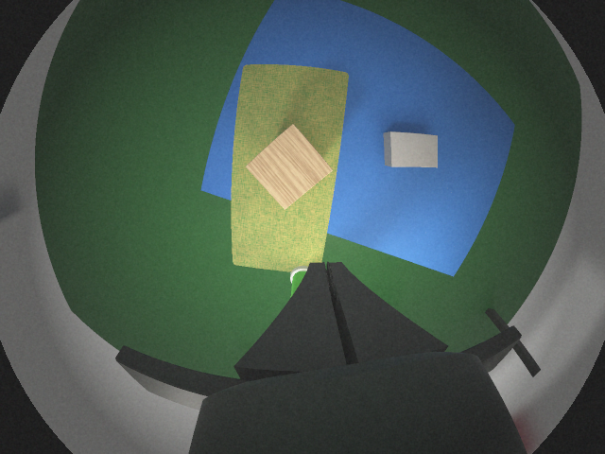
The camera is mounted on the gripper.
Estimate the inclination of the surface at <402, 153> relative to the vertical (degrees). 90
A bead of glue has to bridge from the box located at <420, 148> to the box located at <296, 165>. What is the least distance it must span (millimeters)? 197
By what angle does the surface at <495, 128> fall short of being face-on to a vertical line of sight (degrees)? 0
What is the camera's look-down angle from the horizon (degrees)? 68
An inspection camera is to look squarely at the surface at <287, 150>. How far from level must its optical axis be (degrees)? 90
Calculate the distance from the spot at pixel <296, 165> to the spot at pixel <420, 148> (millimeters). 408
